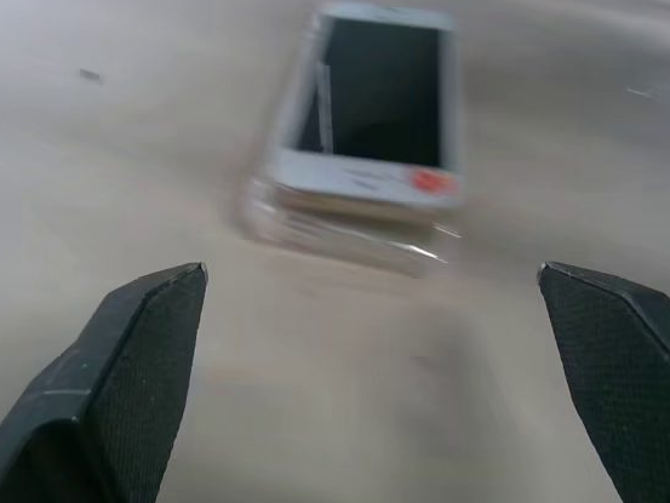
range to the point at (372, 154) (cm): 15.1
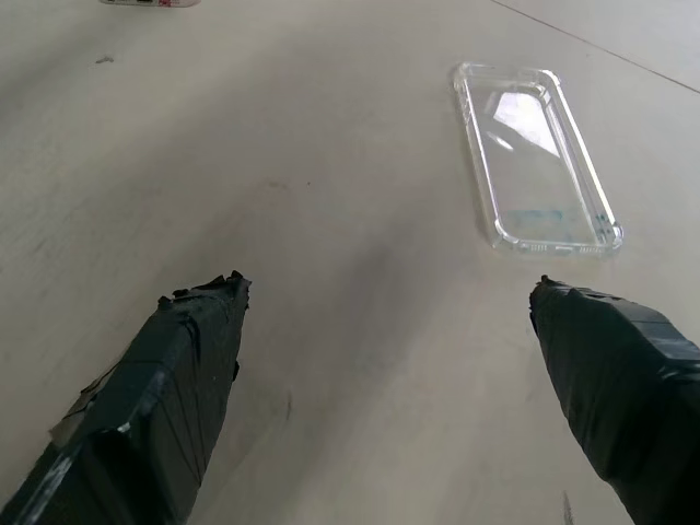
range to the point at (680, 341) (cm): 6.5
